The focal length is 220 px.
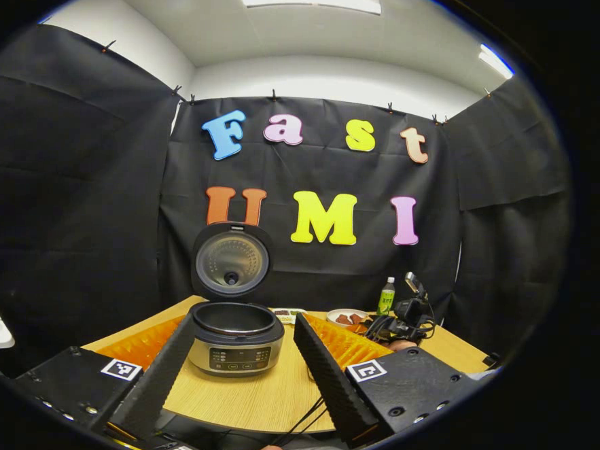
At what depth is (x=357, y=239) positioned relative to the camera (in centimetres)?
114.3

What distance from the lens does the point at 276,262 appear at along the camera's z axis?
109.3 centimetres

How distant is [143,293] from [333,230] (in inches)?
43.95

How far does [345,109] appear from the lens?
1.245 metres

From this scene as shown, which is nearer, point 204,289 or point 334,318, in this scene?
point 204,289

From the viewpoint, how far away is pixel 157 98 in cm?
89.8

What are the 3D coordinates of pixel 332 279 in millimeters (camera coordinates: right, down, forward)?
(179, 320, 1095)

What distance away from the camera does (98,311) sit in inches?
23.99

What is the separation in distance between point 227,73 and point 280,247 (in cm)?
214.5

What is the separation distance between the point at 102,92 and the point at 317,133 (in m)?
1.246

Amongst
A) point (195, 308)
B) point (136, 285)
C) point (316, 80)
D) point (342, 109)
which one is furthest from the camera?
point (316, 80)

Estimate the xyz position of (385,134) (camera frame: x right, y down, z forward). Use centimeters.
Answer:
(59.0, -64.4, 122.8)

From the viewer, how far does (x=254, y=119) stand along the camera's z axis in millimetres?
1221

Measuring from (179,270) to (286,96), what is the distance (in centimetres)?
148.5

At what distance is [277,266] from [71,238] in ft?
3.335

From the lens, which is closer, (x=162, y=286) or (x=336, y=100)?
(x=162, y=286)

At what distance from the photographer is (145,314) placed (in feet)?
2.940

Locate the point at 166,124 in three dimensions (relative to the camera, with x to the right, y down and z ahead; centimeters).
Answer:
(-79.3, -73.1, 102.6)

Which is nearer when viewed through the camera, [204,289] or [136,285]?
[204,289]

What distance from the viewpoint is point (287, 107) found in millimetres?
1245

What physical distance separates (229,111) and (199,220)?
86.4 cm

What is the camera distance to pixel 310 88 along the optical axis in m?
1.458

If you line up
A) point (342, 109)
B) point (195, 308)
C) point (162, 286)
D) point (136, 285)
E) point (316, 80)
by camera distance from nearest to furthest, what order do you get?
1. point (195, 308)
2. point (136, 285)
3. point (162, 286)
4. point (342, 109)
5. point (316, 80)
